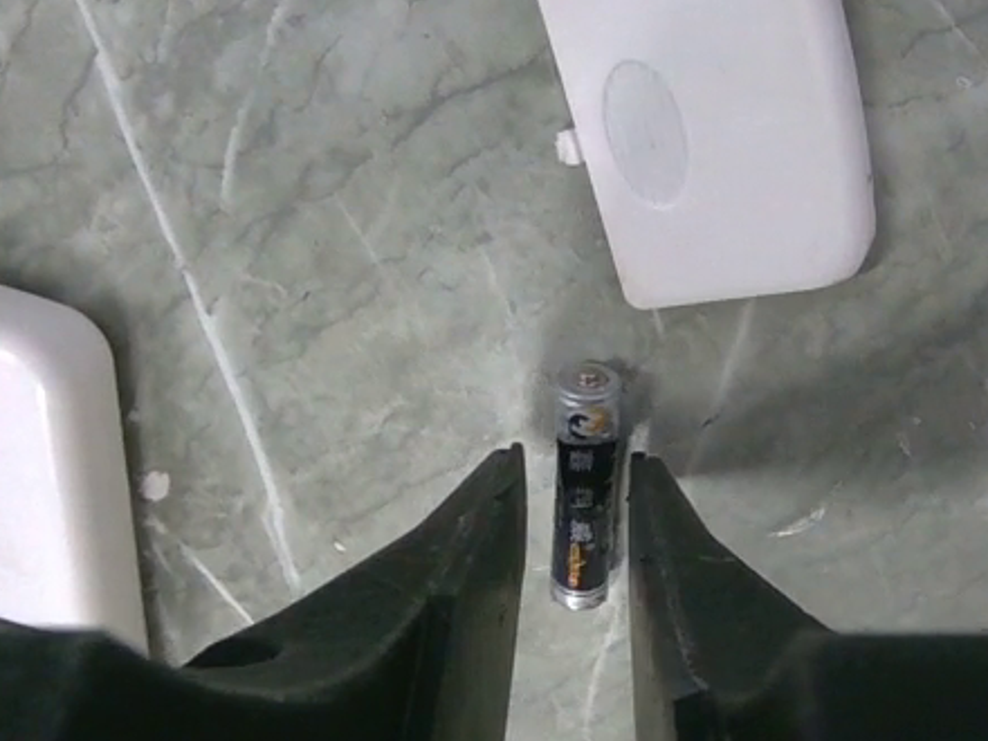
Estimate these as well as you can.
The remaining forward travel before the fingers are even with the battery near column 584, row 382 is 0.01 m.
